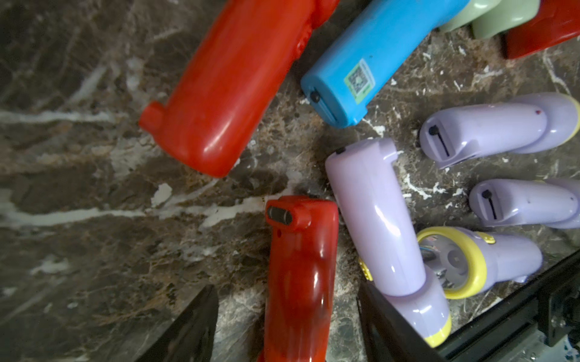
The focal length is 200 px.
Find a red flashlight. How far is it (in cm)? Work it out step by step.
Position in the image: (301, 266)
Endpoints: (268, 278), (334, 281)
Apparent size = sqrt((334 - 268)**2 + (281 - 278)**2) = 66 px
Physical size ~ 3.4 cm
Depth = focal length * physical size / apparent size = 200 * 3.4 / 66 = 10.3 cm
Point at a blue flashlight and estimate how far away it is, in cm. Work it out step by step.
Position in the image: (376, 56)
Endpoints: (354, 20), (401, 64)
Apparent size = sqrt((401 - 354)**2 + (64 - 20)**2) = 64 px
Physical size ~ 3.4 cm
Depth = focal length * physical size / apparent size = 200 * 3.4 / 64 = 10.6 cm
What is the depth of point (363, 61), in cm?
10.3
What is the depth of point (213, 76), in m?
0.080
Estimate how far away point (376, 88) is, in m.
0.111
